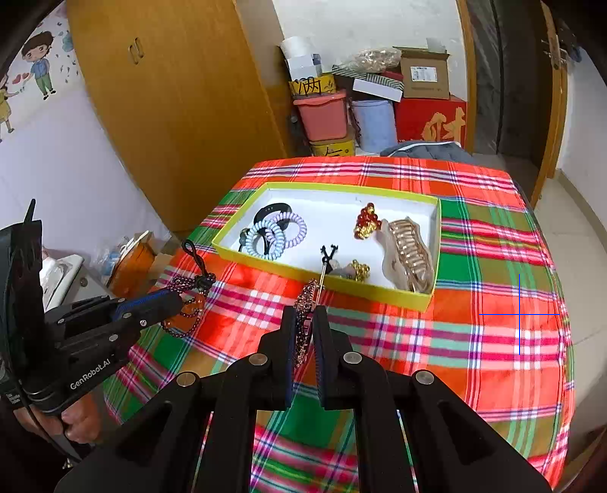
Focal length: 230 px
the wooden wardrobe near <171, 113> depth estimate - 66.2 centimeters
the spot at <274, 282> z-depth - 27.8 centimeters
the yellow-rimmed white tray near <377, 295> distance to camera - 21.7 centimeters
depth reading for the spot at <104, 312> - 13.2 centimeters
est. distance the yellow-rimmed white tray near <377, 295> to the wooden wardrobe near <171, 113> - 92.0 centimeters
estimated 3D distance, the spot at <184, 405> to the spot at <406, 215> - 31.8 centimeters
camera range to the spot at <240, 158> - 81.6 centimeters
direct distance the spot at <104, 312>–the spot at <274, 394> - 16.4 centimeters
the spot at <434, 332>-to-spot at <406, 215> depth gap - 10.8 centimeters
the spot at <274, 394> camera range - 6.3 centimeters
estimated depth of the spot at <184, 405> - 5.1 centimeters
